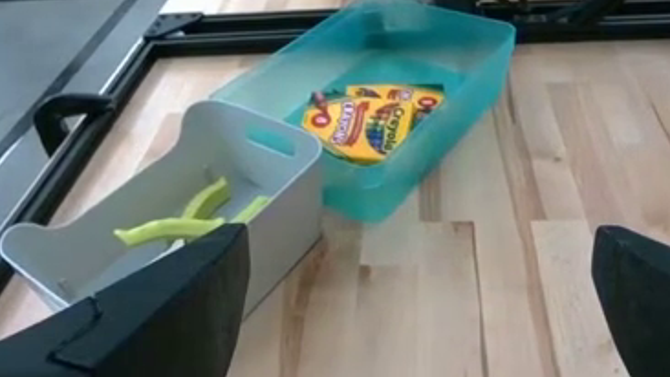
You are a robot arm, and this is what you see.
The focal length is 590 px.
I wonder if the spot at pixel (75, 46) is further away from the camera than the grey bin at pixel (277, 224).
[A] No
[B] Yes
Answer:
[B] Yes
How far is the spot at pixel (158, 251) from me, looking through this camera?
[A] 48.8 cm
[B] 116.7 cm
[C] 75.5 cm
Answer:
[A] 48.8 cm
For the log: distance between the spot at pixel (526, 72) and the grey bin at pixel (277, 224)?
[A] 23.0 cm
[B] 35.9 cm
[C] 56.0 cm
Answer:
[B] 35.9 cm
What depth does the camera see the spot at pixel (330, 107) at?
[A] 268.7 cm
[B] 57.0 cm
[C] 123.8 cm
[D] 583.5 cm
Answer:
[B] 57.0 cm
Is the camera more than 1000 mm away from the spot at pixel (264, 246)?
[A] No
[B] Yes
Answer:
[A] No
